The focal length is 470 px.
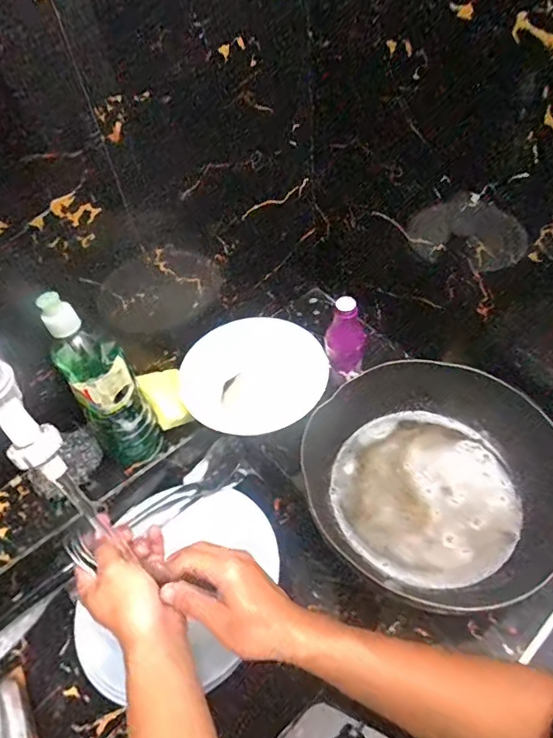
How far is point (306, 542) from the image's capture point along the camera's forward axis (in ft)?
2.113

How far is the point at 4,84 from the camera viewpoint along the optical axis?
40.0 centimetres

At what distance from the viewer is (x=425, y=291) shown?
0.632m

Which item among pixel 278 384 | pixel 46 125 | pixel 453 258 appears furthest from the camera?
pixel 278 384

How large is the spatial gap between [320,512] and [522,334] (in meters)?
0.316

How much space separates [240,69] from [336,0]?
0.404 ft

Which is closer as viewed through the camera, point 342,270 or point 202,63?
point 202,63

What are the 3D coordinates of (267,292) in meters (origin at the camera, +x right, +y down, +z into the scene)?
(-0.014, -0.128, 0.787)

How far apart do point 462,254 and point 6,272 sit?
0.495 meters

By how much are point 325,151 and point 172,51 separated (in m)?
0.223

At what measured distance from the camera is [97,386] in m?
0.524

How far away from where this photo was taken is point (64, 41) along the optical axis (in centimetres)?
41.3

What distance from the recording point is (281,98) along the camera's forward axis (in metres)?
0.583

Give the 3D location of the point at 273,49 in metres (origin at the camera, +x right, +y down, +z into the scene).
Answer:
(-0.003, -0.373, 0.544)

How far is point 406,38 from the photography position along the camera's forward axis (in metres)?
0.454

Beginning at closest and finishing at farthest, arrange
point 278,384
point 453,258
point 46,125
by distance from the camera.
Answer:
point 46,125 < point 453,258 < point 278,384

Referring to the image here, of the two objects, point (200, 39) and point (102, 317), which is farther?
point (102, 317)

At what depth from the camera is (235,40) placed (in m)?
0.501

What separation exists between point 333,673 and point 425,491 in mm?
245

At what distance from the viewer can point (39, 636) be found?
64.4 centimetres

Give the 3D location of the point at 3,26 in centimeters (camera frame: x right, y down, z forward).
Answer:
(-21.7, -27.3, 38.0)

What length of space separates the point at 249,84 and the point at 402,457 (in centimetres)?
48.9

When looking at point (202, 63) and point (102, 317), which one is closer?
point (202, 63)
